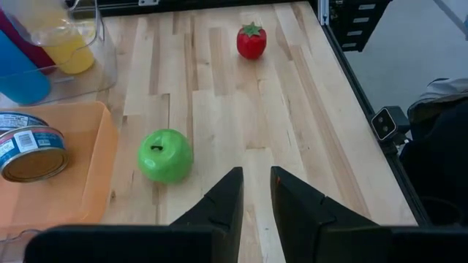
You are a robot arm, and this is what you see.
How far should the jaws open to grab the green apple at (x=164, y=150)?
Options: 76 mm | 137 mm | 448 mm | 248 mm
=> 76 mm
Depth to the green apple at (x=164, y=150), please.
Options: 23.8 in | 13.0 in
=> 13.0 in
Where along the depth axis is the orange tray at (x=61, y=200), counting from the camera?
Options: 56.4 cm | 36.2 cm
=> 36.2 cm
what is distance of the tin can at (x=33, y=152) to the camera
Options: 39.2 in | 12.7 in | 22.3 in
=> 12.7 in
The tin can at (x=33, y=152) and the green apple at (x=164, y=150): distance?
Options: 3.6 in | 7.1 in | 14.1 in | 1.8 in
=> 7.1 in
